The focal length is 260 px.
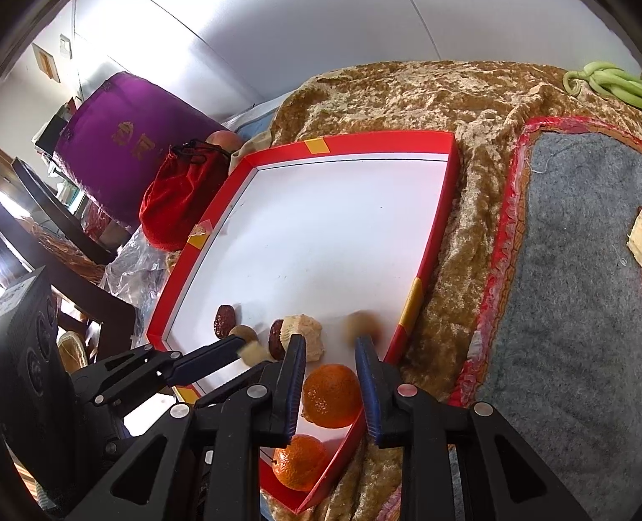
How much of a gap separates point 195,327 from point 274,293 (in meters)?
0.113

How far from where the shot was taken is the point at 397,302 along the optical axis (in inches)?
5.70

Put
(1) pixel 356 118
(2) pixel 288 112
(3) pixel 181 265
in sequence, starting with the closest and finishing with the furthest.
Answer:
(1) pixel 356 118
(3) pixel 181 265
(2) pixel 288 112

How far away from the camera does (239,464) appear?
44 millimetres

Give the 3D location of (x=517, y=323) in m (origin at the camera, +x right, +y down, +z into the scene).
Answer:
(0.103, 0.032, 0.103)

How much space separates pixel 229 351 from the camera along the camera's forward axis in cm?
15.4

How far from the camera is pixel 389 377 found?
0.084m

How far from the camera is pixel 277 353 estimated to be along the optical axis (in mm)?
156

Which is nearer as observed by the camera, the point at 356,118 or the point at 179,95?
the point at 356,118

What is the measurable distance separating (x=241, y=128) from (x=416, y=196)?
461 mm

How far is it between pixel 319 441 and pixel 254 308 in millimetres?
120

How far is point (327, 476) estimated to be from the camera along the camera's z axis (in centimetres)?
9.7

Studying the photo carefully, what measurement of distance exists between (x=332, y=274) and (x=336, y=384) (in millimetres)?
82

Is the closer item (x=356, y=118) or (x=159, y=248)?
(x=356, y=118)

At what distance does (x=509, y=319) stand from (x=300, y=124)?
0.318m

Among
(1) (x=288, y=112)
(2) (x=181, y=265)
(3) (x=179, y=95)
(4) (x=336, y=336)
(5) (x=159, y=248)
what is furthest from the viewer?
(3) (x=179, y=95)

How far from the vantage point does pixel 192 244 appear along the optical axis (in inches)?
11.10

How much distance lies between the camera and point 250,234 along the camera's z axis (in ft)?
0.849

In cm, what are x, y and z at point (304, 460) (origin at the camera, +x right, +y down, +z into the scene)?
(-0.9, 10.2, 10.2)

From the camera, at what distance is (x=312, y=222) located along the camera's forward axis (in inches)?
8.53

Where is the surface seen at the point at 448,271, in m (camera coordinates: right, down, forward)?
(0.073, 0.006, 0.135)

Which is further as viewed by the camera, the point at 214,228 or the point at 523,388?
the point at 214,228
